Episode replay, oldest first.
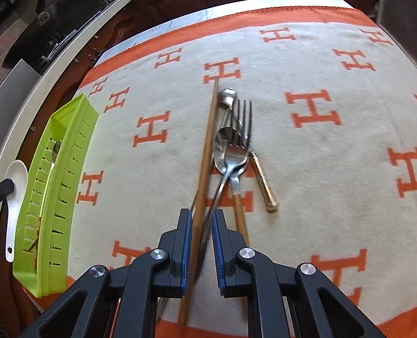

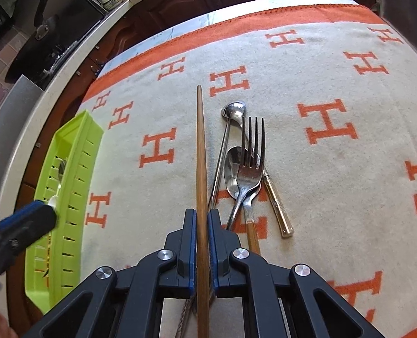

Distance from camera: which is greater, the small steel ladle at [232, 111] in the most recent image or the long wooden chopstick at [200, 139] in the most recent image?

the small steel ladle

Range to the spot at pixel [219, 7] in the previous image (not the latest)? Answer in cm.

approx. 34.6 centimetres

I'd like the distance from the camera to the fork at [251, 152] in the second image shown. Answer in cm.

approx. 16.2 centimetres

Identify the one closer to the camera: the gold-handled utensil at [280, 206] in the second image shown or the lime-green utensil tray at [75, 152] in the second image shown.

the gold-handled utensil

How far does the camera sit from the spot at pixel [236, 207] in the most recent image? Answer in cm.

approx. 14.9 centimetres

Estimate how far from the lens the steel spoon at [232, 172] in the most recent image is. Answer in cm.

approx. 16.2 centimetres

